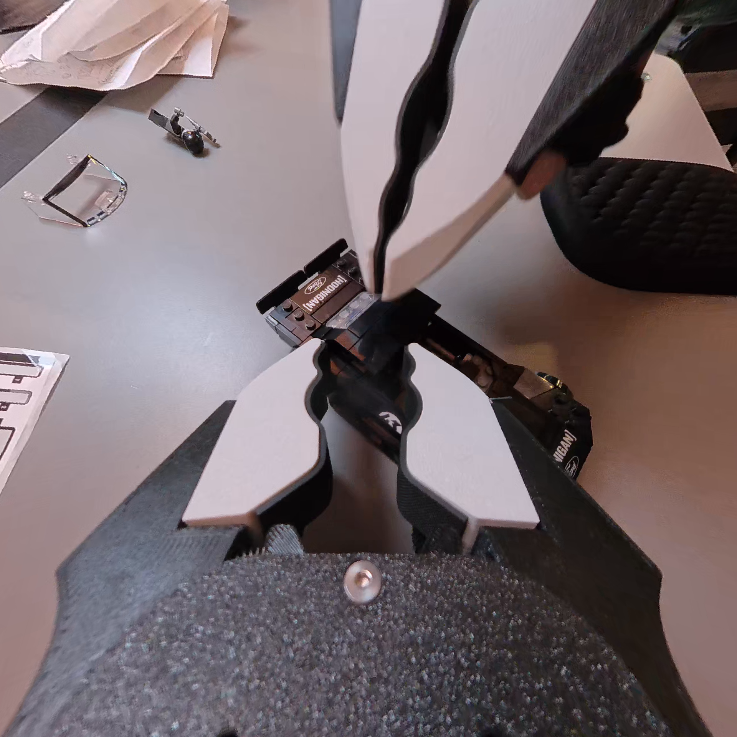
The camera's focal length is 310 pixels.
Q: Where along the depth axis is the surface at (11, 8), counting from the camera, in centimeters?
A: 28.8 cm
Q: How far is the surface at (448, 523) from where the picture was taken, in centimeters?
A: 6.4 cm
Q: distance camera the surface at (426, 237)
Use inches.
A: 3.9 in
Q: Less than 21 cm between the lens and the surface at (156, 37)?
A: no
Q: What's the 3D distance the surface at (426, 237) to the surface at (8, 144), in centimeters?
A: 33.6 cm
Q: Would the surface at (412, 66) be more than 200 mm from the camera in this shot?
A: no
